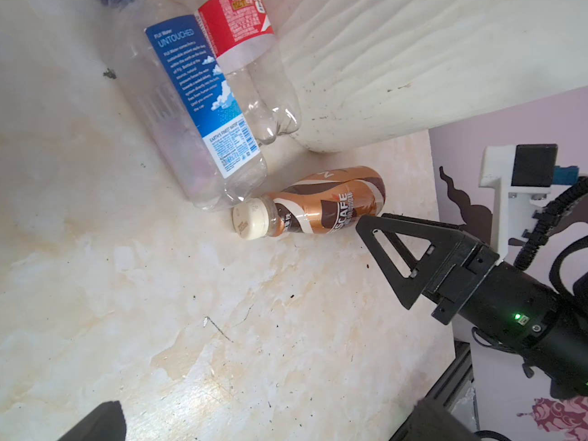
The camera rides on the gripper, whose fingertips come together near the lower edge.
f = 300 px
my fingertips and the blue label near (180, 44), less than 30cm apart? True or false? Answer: True.
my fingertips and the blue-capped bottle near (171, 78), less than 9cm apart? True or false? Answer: False.
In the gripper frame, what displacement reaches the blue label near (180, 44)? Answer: Left by 4.8cm / up by 10.7cm / forward by 15.3cm.
